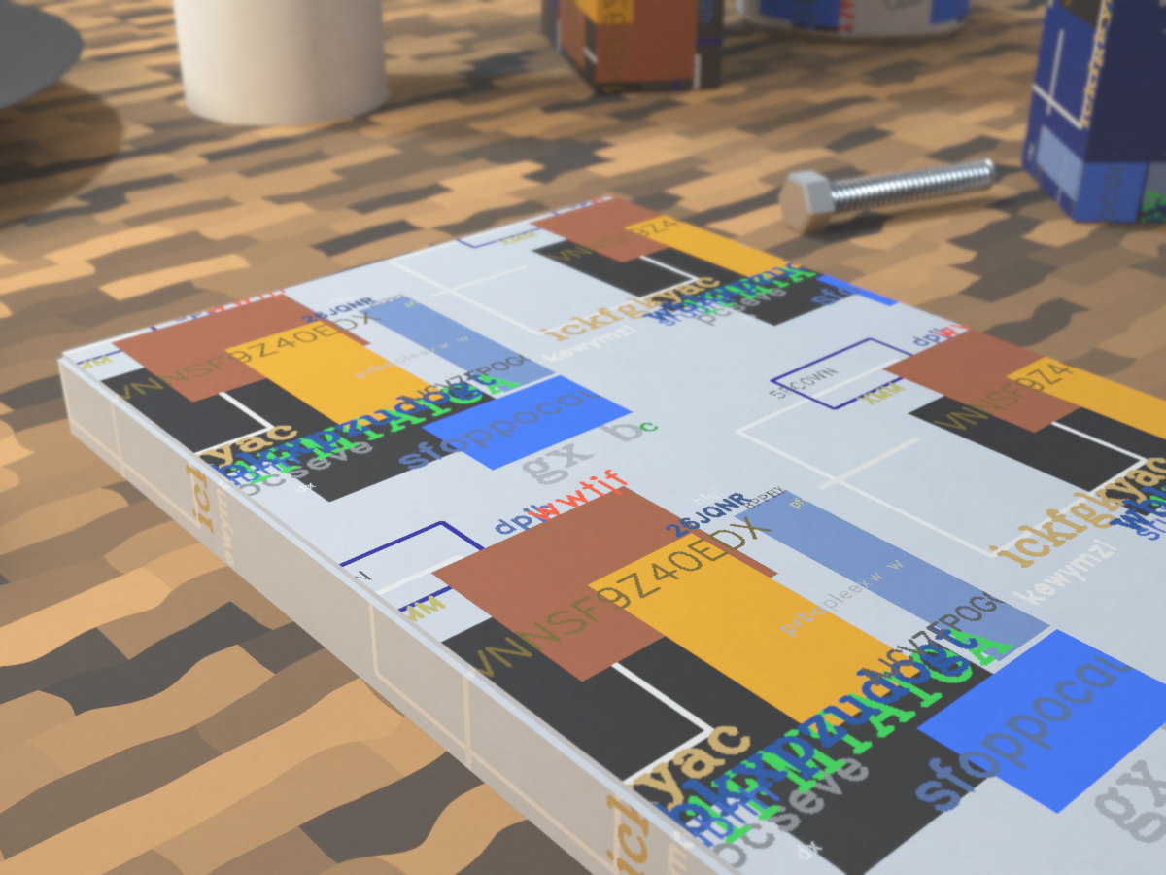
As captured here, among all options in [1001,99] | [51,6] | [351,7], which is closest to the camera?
[351,7]

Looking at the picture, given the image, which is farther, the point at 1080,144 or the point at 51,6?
the point at 51,6

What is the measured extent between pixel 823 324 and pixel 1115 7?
125 millimetres

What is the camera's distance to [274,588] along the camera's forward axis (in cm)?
19.5

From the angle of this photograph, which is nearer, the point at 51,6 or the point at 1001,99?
the point at 1001,99

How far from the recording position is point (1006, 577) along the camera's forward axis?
17.8cm

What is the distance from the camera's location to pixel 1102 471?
202mm

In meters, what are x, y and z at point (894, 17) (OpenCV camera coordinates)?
(0.108, -0.145, 0.487)

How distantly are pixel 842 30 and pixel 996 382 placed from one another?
29.5 cm

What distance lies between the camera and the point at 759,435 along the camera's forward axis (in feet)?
0.692

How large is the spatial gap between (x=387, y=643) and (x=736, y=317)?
10.2 cm

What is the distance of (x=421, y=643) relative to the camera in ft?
0.547

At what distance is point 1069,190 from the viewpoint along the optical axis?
339 mm

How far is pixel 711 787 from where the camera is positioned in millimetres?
144

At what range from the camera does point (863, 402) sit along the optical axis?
0.221m

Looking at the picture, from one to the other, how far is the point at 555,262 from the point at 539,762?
136 millimetres

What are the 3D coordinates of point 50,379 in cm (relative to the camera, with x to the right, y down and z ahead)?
(-9.8, -1.1, 25.8)
